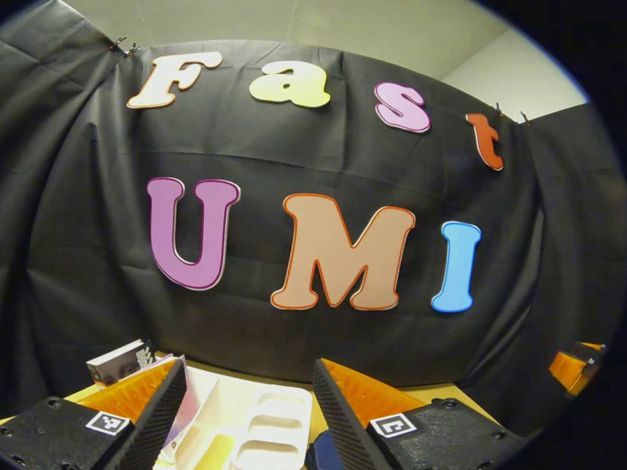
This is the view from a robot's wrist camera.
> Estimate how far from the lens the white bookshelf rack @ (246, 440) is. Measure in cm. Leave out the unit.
24.6
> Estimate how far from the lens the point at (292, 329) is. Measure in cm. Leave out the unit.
57.9
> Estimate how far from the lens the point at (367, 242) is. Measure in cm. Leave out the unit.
57.8
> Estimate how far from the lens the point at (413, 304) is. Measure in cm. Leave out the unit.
59.1
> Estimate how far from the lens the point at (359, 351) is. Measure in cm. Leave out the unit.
58.8
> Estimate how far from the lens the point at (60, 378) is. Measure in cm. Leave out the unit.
35.7
